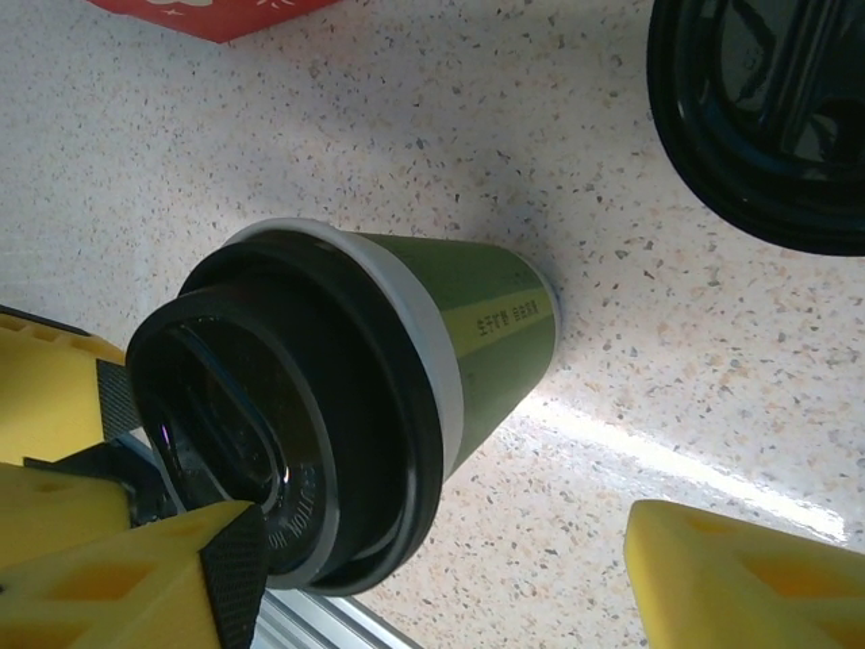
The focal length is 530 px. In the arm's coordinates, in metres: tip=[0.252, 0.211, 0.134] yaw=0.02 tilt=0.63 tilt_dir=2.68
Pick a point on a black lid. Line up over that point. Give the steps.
Black lid: at (758, 80)
Where the gripper would land: (625, 369)
Gap right in the image ≈ 0.038 m
Gap up in the image ≈ 0.085 m
Image right, in the arm's axes = (cos(yaw), sin(yaw)) = (cos(0.02), sin(0.02)) = (1.000, 0.020)
Image up, in the arm's axes = (-sin(yaw), cos(yaw)) = (-0.020, 1.000)
Move = gap right · image right + gap up · image up = 0.038 · (1.000, 0.020) + 0.085 · (-0.020, 1.000) = (0.036, 0.086) m
Target = tip + move = (0.252, 0.211) + (0.036, 0.086) = (0.288, 0.297) m
Length of the move = √(0.036² + 0.086²) = 0.093 m
Lined up before moving (within 0.02 m)? 0.093 ≥ 0.02, so no
